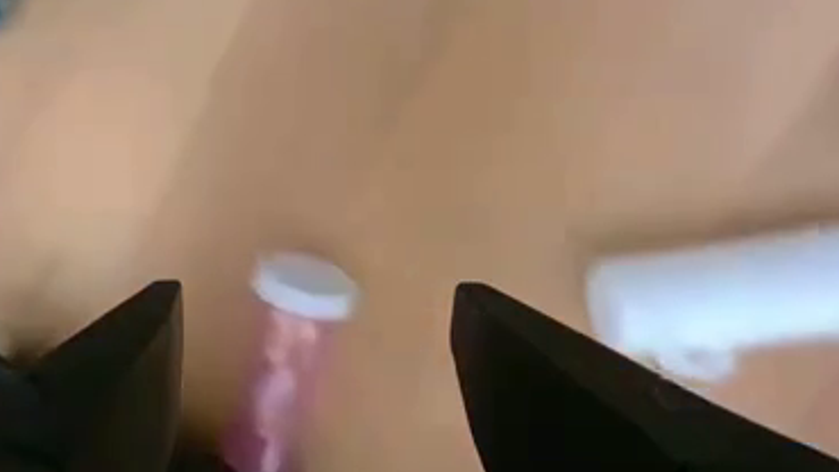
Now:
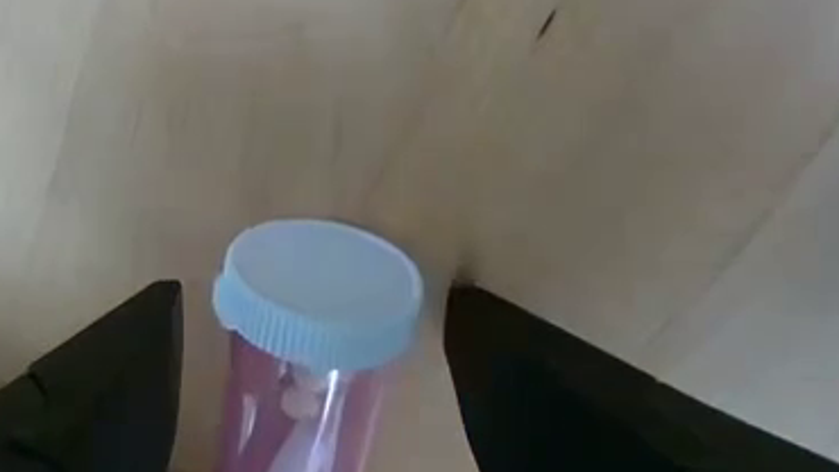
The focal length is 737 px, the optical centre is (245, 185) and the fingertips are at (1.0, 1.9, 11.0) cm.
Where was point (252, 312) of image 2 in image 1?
[277, 289]
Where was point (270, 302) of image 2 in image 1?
[287, 286]
